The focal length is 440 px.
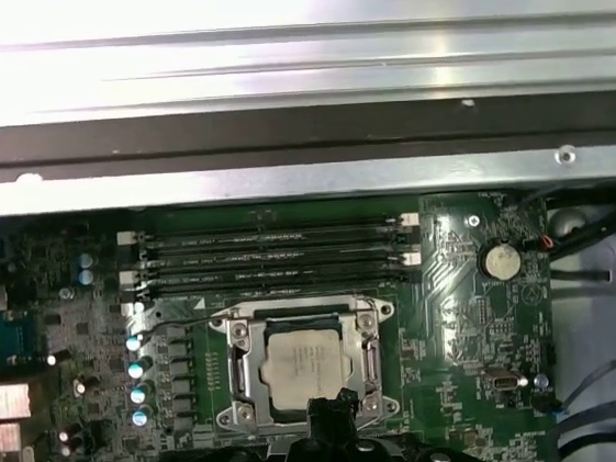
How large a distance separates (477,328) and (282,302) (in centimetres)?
11.2

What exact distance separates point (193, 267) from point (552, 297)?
0.215 metres

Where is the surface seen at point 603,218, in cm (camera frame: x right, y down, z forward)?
(17.7, -0.7, 26.0)

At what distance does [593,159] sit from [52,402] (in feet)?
0.875

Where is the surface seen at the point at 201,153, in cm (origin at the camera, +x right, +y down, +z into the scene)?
(-2.2, -1.6, 9.1)

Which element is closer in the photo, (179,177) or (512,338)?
(179,177)

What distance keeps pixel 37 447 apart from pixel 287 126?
9.35 inches

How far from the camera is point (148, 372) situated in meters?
0.239

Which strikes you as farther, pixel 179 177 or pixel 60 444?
pixel 60 444

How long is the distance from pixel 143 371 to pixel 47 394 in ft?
0.164

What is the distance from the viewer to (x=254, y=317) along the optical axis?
23.8 cm

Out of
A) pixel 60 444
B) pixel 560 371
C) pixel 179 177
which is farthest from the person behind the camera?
pixel 560 371

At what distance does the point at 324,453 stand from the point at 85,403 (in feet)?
0.615

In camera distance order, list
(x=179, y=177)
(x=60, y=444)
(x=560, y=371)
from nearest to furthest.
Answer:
(x=179, y=177) → (x=60, y=444) → (x=560, y=371)

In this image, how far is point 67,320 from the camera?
23.8 centimetres

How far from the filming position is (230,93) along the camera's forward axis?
26.2 centimetres

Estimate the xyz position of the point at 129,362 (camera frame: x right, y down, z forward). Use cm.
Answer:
(-10.0, 7.4, 23.9)

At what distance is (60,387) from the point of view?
237 mm

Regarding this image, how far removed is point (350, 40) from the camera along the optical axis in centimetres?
26.4

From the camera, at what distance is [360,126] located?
92mm

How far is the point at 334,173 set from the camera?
0.093m

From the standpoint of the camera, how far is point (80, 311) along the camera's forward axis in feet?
0.781
